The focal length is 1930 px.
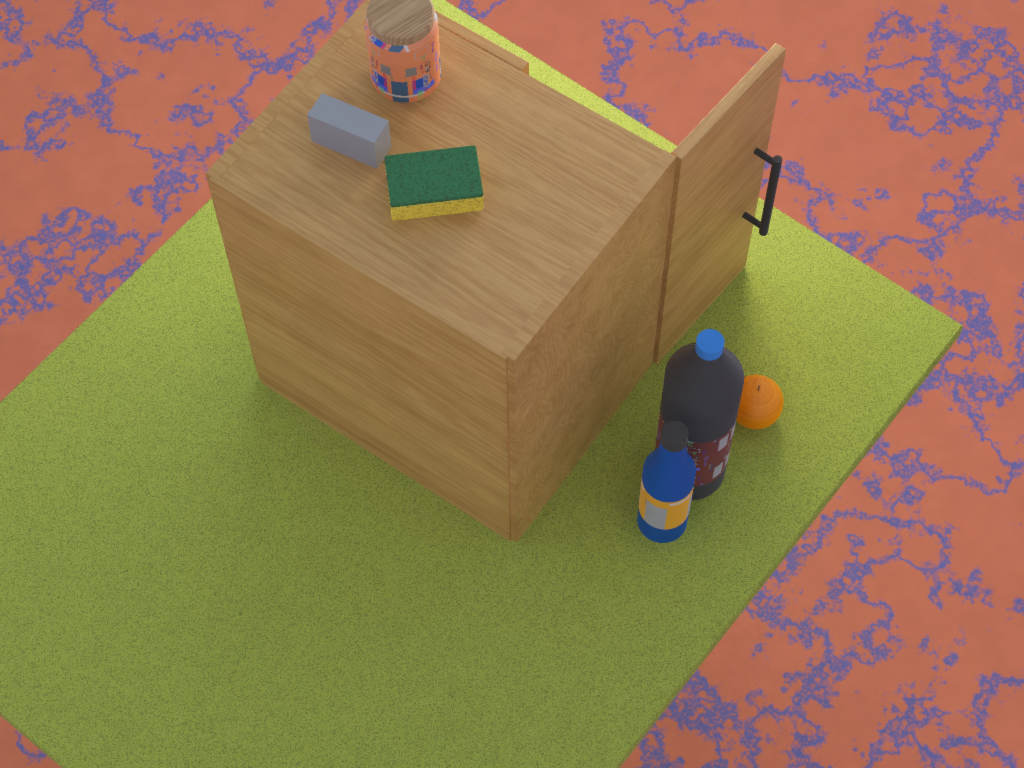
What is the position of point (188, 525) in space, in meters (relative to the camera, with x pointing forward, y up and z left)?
(2.306, -0.169, 0.387)

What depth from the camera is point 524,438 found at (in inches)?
81.88

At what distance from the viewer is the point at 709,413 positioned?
2.117m

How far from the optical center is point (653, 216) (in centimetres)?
205.7

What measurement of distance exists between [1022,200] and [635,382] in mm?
1376

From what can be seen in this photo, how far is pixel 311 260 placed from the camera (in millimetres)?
2004

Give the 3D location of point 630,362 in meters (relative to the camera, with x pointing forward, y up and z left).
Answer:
(2.307, 0.026, -0.142)

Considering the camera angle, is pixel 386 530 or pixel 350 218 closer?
pixel 350 218

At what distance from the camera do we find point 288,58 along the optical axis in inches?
143.32

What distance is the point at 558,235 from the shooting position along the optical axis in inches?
77.46

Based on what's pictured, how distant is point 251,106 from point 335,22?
0.807ft

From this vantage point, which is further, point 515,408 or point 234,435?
point 234,435

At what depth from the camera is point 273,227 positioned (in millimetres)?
1998

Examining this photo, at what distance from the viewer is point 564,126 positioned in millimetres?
2032

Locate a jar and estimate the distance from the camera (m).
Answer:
[403, 48], 1.965 m

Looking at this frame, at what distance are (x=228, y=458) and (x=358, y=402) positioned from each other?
209mm

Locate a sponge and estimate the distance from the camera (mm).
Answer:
[434,183], 1961 mm

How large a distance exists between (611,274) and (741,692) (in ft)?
3.940

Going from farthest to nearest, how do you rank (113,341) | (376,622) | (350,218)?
(113,341), (376,622), (350,218)
